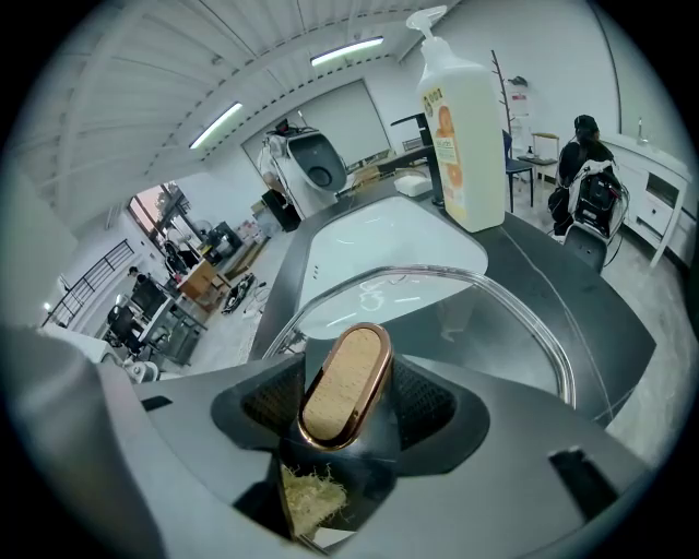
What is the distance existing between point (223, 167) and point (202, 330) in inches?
167.11

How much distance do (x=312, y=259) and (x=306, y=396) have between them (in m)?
0.343

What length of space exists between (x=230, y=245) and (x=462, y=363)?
481.3 centimetres

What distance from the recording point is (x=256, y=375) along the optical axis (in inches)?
2.15

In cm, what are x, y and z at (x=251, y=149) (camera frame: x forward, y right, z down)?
(341.8, -263.2, -343.5)

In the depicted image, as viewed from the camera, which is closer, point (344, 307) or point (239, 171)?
point (344, 307)

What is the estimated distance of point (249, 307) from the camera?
2.083 meters

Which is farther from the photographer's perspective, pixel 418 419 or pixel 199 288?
pixel 199 288

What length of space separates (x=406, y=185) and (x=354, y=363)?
18.38 inches

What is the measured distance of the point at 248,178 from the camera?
3.754 meters

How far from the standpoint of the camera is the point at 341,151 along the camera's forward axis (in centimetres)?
378.2

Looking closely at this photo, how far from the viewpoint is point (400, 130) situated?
11.099 ft

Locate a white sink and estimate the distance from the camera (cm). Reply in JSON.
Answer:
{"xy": [371, 246], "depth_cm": 32.7}

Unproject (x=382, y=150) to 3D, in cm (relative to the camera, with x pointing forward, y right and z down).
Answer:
(380.8, 91.6, -342.7)

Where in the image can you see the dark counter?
(579,296)

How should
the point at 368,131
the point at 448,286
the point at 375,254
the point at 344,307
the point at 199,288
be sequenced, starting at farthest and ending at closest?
the point at 368,131
the point at 199,288
the point at 375,254
the point at 344,307
the point at 448,286

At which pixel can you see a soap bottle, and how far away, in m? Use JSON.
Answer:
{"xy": [465, 143], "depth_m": 0.136}

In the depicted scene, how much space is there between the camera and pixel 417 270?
20.5cm

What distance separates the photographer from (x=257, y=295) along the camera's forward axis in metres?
2.229

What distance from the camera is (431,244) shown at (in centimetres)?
24.7
